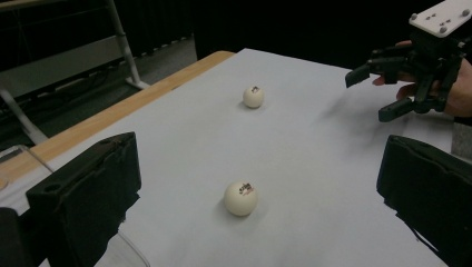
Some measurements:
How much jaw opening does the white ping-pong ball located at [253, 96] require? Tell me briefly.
Roughly 0.037 m.
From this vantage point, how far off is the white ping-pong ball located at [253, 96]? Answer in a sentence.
Its depth is about 0.442 m.
